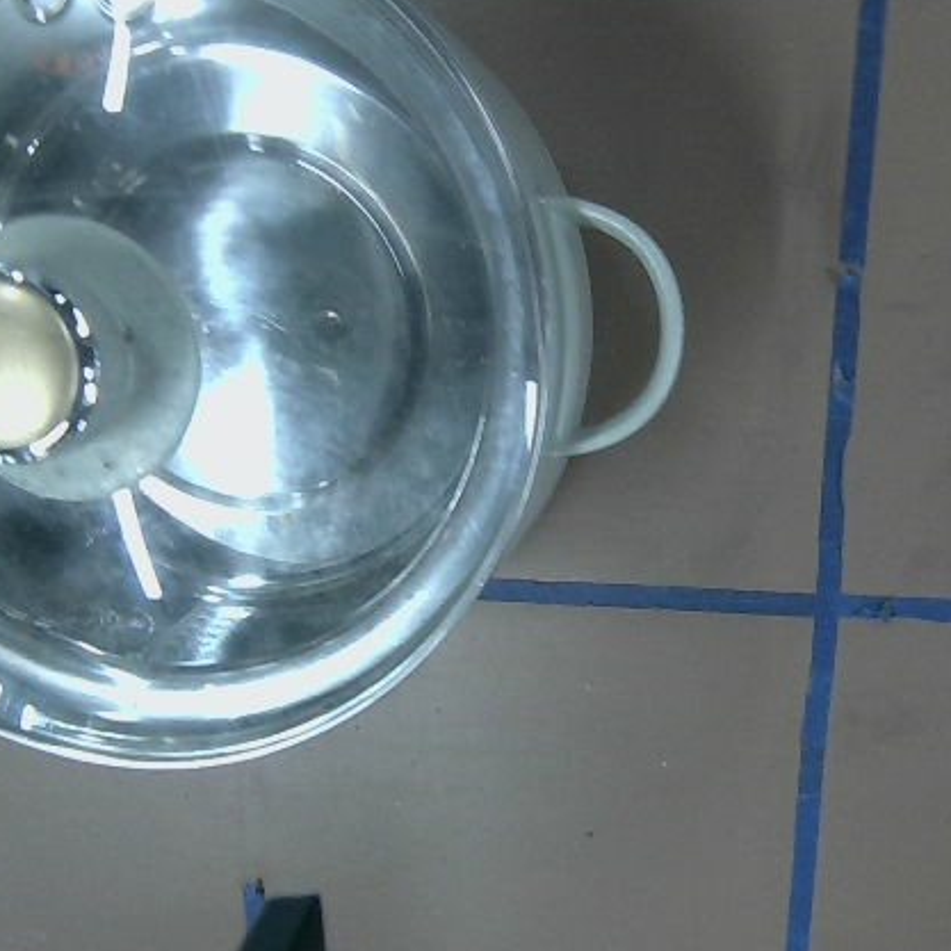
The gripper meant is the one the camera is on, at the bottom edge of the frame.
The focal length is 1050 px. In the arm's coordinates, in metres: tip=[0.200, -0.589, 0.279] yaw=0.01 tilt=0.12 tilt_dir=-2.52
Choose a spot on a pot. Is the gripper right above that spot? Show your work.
Pot: at (320, 461)
Going straight down, the gripper lands at: (657, 568)
Error right in the picture ≈ -0.123 m
Error up in the picture ≈ 0.049 m
Picture right, in the arm's axes = (cos(yaw), sin(yaw)) = (cos(0.01), sin(0.01)) = (1.000, 0.010)
Picture up, in the arm's axes = (-sin(yaw), cos(yaw)) = (-0.010, 1.000)
Move = error right × picture right + error up × picture up = -0.123 × (1.000, 0.010) + 0.049 × (-0.010, 1.000) = (-0.123, 0.048) m
Goal = tip + move = (0.200, -0.589) + (-0.123, 0.048) = (0.077, -0.541) m
Distance to move = √((-0.123)² + 0.048²) = 0.132 m
Lined up (within 0.02 m)? 0.132 ≥ 0.02, so no
